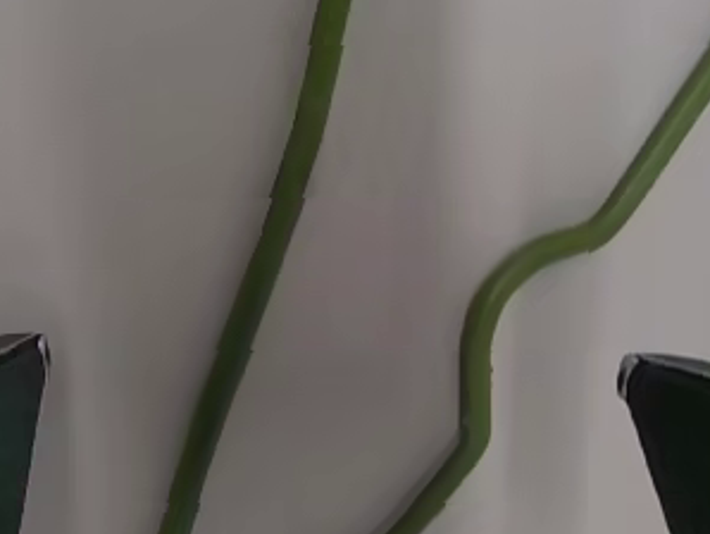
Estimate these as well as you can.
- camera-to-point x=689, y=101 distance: 13.5cm
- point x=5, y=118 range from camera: 9.3cm
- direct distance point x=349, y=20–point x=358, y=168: 1.7cm
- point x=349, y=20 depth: 10.6cm
